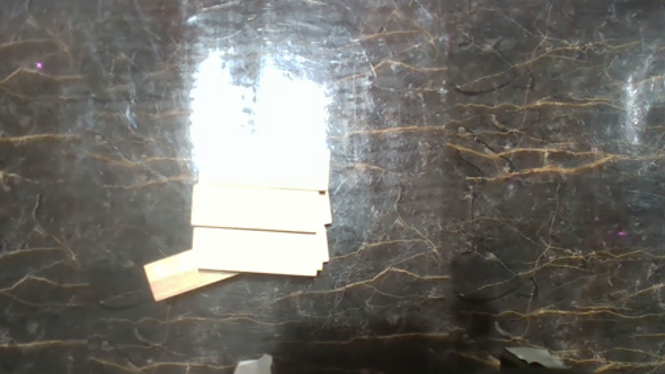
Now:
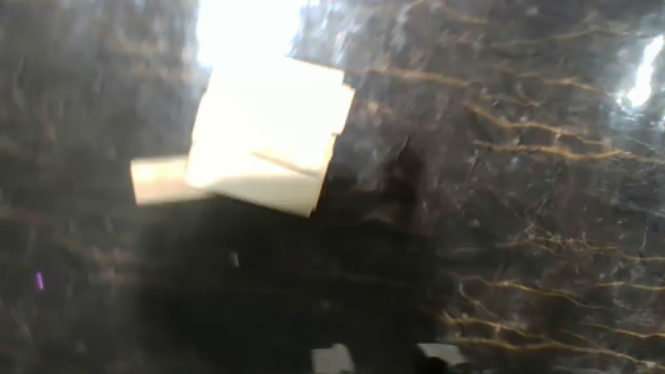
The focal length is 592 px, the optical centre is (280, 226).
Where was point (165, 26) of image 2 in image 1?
[158, 137]
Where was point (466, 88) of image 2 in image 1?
[443, 131]
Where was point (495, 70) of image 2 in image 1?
[466, 108]
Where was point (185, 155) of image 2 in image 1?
[191, 246]
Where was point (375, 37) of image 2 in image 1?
[347, 104]
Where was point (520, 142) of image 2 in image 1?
[510, 169]
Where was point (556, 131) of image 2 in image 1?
[544, 151]
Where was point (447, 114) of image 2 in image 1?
[433, 158]
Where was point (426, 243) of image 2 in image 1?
[448, 285]
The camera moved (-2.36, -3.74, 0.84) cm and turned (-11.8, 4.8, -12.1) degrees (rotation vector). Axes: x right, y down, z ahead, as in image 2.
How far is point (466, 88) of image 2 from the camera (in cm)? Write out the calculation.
Same point in image 1: (443, 131)
Lens distortion: small
Without the rotation = (443, 131) rotated by (11.8, -4.8, 12.1) degrees = (427, 37)
Shift in y = 37 − 88 = -51 px
Pixels from centre = 37 − 226 = -189 px
Depth = (focal length × move down − pixels from centre × move ahead) ÷ shift = (592 × (-3.74) − (-189) × 0.84) ÷ (-51) = (-2214.08 − (-158.76)) ÷ (-51) = -2055.32 ÷ (-51) = 40.3 cm
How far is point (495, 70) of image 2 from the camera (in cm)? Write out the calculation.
Same point in image 1: (466, 108)
Lens distortion: small
Without the rotation = (466, 108) rotated by (11.8, -4.8, 12.1) degrees = (456, 19)
Shift in y = 19 − 70 = -51 px
Pixels from centre = 19 − 226 = -207 px
Depth = (focal length × move down − pixels from centre × move ahead) ÷ shift = (592 × (-3.74) − (-207) × 0.84) ÷ (-51) = (-2214.08 − (-173.88)) ÷ (-51) = -2040.2 ÷ (-51) = 40.0 cm
